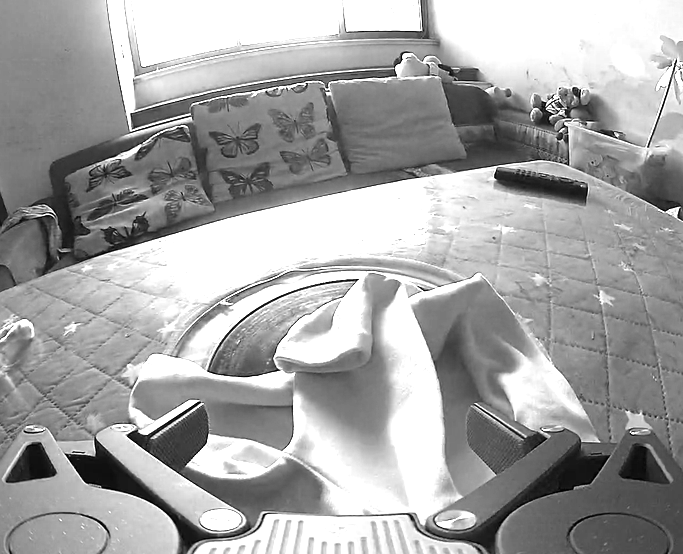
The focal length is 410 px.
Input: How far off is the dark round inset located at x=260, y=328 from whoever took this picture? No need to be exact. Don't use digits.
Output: thirty-five centimetres
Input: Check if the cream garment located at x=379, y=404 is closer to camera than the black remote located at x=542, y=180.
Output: yes
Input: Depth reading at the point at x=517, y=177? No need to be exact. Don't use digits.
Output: sixty-two centimetres
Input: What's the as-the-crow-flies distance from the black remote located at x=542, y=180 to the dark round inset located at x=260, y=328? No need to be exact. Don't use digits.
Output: fifty-two centimetres
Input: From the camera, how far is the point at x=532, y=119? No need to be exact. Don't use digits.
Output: one hundred eighty centimetres
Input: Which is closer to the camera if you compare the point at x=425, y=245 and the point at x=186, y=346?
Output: the point at x=186, y=346
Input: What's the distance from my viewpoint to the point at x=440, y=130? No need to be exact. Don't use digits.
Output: one hundred ninety centimetres
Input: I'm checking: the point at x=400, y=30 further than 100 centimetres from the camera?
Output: yes
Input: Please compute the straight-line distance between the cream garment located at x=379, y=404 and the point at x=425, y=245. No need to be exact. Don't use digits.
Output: twenty-seven centimetres
